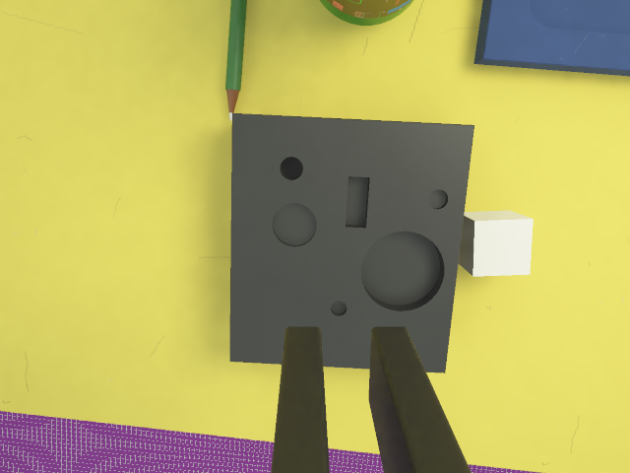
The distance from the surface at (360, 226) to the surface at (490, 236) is 7.2 centimetres.
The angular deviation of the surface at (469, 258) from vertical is 1°.
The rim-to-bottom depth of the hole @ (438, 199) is 0.4 centimetres.
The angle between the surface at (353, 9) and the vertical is 0°.
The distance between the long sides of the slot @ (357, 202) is 1.1 centimetres.
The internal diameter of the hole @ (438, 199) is 1.0 centimetres.
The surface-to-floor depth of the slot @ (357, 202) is 0.7 centimetres.
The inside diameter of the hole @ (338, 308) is 0.9 centimetres.
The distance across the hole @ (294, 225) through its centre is 2.3 centimetres.
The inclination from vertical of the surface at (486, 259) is 90°.
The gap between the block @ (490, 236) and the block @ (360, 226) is 0.9 centimetres.
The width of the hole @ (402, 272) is 4.4 centimetres.
